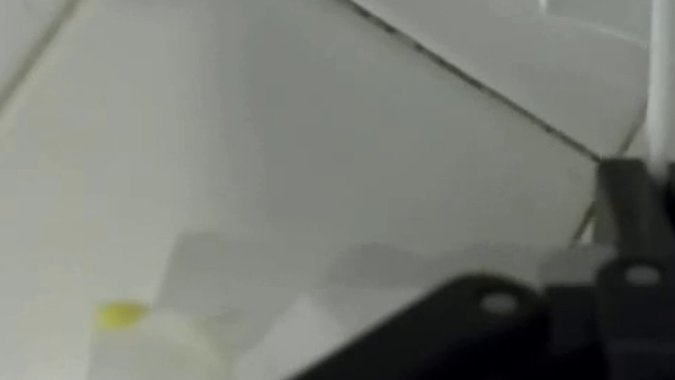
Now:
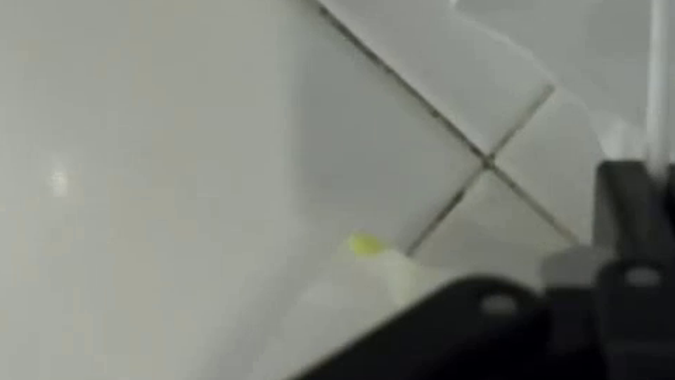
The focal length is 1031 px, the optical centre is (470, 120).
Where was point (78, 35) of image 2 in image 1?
[188, 111]
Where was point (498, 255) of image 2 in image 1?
hidden
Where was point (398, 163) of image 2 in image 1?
[524, 186]
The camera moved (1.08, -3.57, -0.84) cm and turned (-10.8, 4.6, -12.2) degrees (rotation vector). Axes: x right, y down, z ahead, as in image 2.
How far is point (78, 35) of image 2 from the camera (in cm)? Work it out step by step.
Same point in image 1: (188, 111)
Lens distortion: small
With the camera's turn undone = (188, 111) rotated by (10.8, -4.6, 12.2) degrees = (119, -160)
Disparity in y = -160 - 35 = -195 px
Pixels from centre = -160 - 120 = -280 px
Depth = (focal length · move down - pixels from centre · move ahead) / disparity = (1031 · (-3.57) - (-280) · (-0.84)) / (-195) = (-3680.67 - 235.2) / (-195) = -3915.87 / (-195) = 20.1 cm
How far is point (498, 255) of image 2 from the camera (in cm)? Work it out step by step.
Same point in image 1: hidden, so can't triangulate
Depth ≈ 23.2 cm
